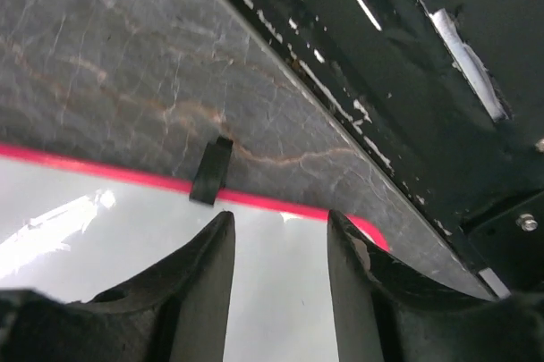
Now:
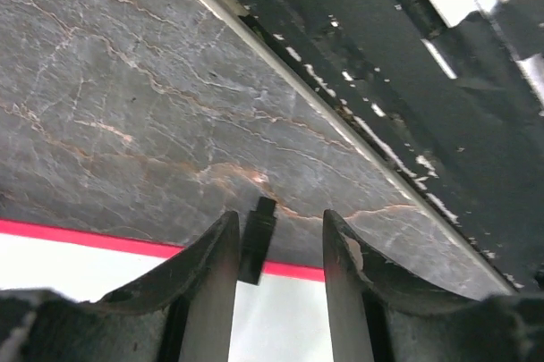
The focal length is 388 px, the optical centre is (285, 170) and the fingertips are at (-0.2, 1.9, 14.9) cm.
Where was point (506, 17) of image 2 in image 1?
out of view
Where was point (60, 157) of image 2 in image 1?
[39, 92]
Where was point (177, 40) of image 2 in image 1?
out of view
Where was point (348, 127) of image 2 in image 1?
[293, 72]
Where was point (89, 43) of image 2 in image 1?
out of view
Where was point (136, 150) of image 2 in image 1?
[109, 87]
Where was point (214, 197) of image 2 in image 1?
[178, 135]
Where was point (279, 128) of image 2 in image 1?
[235, 70]
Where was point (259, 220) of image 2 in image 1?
[217, 163]
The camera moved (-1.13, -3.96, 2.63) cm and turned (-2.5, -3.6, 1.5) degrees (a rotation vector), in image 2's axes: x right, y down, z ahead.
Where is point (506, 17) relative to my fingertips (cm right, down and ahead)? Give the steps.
In image 1: out of view, so can't triangulate
Depth by eye: about 13.3 cm
Right of the camera = (x - centre x) * depth / focal length = (506 - 285) * 13.3 / 388 = 7.6 cm
Down from the camera = (y - centre y) * depth / focal length = (17 - 170) * 13.3 / 388 = -5.2 cm
From the fingertips = (right, down, depth) - fingertips = (7.6, -5.2, 13.3) - (-0.2, 1.9, 14.9) = (7.8, -7.1, -1.6) cm
Is that point where the fingertips would close? no
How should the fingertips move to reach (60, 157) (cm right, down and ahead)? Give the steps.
In image 1: (39, 92)
Lens distortion: small
Without the rotation = (39, 92) rotated by (2.5, 3.6, -1.5) degrees = (68, 83)
Shift in y = 83 - 157 = -74 px
Pixels from centre = 83 - 170 = -87 px
Depth = (focal length * move down - pixels from centre * move ahead) / shift = (388 * (-3.96) - (-87) * 2.63) / (-74) = (-1536.48 - (-228.81)) / (-74) = -1307.67 / (-74) = 17.7 cm
Right of the camera = (x - centre x) * depth / focal length = (60 - 285) * 17.7 / 388 = -10.3 cm
Down from the camera = (y - centre y) * depth / focal length = (157 - 170) * 17.7 / 388 = -0.6 cm
From the fingertips = (right, down, depth) - fingertips = (-10.3, -0.6, 17.7) - (-0.2, 1.9, 14.9) = (-10.1, -2.5, 2.8) cm
Is that point where the fingertips would close? no
